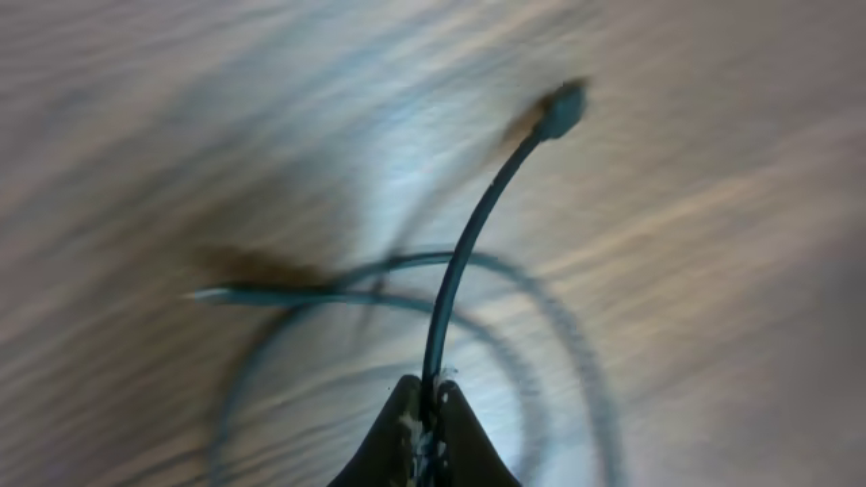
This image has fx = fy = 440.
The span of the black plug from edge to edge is 1.5cm.
